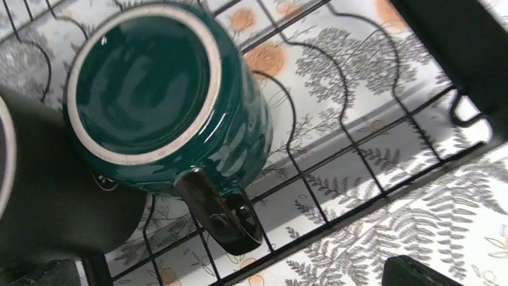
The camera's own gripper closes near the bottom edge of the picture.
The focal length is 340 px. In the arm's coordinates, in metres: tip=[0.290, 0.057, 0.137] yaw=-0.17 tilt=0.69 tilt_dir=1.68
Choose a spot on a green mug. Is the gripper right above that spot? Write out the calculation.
Green mug: pixel (168, 118)
Spot straight below the gripper: (273, 250)
Offset right in the image ≈ -0.027 m
Offset up in the image ≈ 0.055 m
Image right, in the arm's axes = (cos(yaw), sin(yaw)) = (cos(-0.17), sin(-0.17)) = (0.986, -0.169)
Image up, in the arm's axes = (-sin(yaw), cos(yaw)) = (0.169, 0.986)
Move = offset right * image right + offset up * image up = -0.027 * (0.986, -0.169) + 0.055 * (0.169, 0.986) = (-0.017, 0.059) m
Goal = tip + move = (0.290, 0.057) + (-0.017, 0.059) = (0.273, 0.116) m
Distance to move = sqrt((-0.017)^2 + 0.059^2) = 0.061 m
Lined up (within 0.02 m)? 0.061 >= 0.02, so no
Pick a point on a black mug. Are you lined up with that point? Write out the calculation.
Black mug: pixel (3, 205)
Spot straight below the gripper: (273, 250)
Offset right in the image ≈ -0.078 m
Offset up in the image ≈ 0.021 m
Image right, in the arm's axes = (cos(yaw), sin(yaw)) = (cos(-0.17), sin(-0.17)) = (0.986, -0.169)
Image up, in the arm's axes = (-sin(yaw), cos(yaw)) = (0.169, 0.986)
Move = offset right * image right + offset up * image up = -0.078 * (0.986, -0.169) + 0.021 * (0.169, 0.986) = (-0.073, 0.034) m
Goal = tip + move = (0.290, 0.057) + (-0.073, 0.034) = (0.217, 0.091) m
Distance to move = sqrt((-0.073)^2 + 0.034^2) = 0.081 m
Lined up (within 0.02 m)? 0.081 >= 0.02, so no
